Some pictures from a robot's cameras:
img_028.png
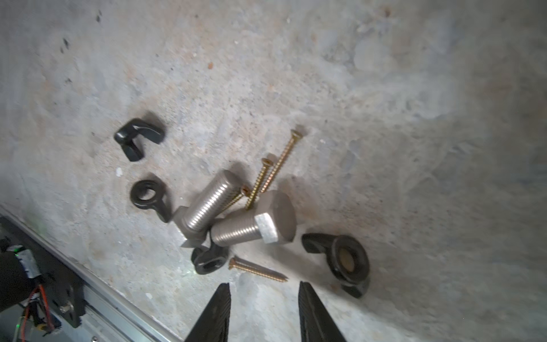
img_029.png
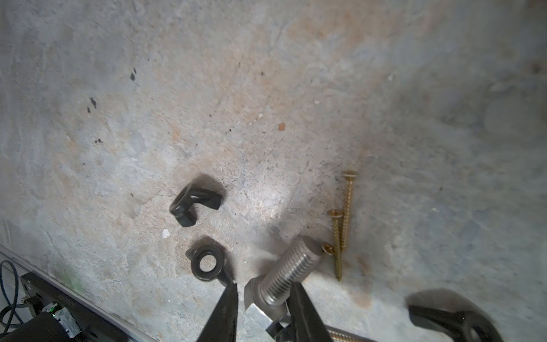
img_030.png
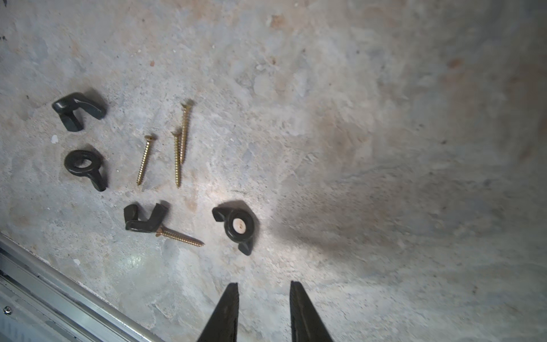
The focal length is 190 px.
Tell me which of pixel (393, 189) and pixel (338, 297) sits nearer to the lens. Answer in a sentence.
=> Pixel (393, 189) is in front.
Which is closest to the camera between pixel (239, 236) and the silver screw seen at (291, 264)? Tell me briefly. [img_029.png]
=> The silver screw seen at (291, 264), it seems.
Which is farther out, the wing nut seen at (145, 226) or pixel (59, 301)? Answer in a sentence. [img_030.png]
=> Pixel (59, 301) is further.
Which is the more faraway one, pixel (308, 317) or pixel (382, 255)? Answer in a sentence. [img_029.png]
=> That would be pixel (382, 255).
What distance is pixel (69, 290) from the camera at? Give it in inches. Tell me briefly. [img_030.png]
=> Depth: 8.0 inches.
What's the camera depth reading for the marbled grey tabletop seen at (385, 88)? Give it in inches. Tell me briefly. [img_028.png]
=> 3.1 inches or so.
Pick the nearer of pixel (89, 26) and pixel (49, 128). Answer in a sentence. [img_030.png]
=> Pixel (89, 26) is nearer.
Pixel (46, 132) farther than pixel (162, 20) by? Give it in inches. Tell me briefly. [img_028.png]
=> Roughly 3.1 inches farther from the camera.
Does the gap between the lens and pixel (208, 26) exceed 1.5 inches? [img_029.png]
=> yep
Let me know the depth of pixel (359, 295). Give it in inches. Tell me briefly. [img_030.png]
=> 5.1 inches from the camera.
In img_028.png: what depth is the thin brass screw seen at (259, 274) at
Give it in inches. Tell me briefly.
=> Around 4.8 inches.
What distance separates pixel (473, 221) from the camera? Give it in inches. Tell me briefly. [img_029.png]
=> About 3.0 inches.
